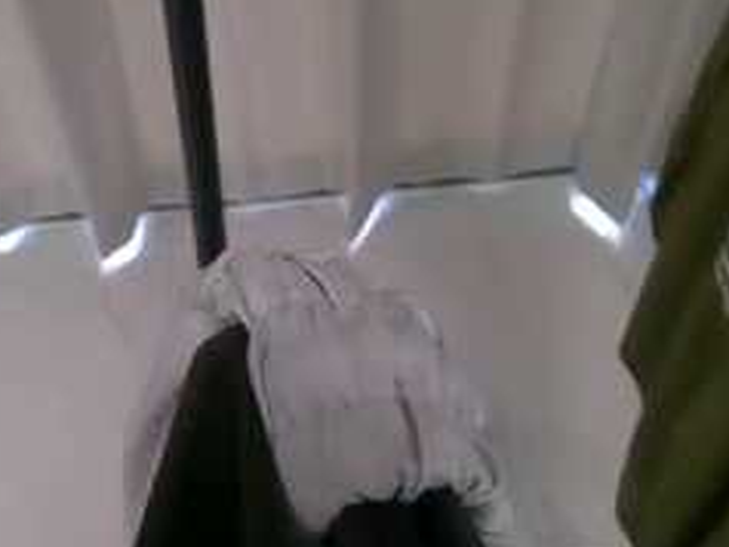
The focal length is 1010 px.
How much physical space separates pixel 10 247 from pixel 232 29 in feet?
1.807

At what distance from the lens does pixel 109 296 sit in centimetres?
158.1

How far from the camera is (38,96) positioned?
144.0 cm

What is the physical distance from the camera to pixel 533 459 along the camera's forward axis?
1434 mm

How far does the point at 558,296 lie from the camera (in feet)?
5.287

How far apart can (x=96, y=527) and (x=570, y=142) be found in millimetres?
961

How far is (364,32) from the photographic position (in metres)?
1.425

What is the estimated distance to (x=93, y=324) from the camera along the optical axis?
61.02 inches

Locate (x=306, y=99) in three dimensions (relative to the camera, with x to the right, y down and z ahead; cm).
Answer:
(-9.4, -25.8, 154.0)

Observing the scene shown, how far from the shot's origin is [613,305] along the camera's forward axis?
1.594 meters

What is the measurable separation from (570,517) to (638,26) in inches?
26.72

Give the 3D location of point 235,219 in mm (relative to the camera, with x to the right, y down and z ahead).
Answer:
(-218, -87, 1663)

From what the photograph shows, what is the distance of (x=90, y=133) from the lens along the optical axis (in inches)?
58.64

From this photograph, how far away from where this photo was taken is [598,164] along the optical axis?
1.665 metres

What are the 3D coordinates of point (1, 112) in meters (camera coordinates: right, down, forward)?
(-0.544, -0.244, 1.459)

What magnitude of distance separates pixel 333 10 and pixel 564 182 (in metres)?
0.535

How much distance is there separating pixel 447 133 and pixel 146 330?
566 millimetres
